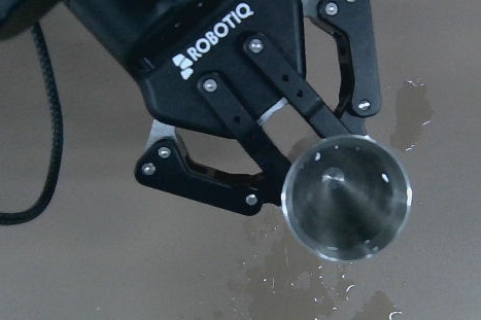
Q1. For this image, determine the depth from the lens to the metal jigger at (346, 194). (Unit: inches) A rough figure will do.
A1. 8 in

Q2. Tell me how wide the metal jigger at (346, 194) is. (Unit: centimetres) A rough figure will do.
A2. 5 cm

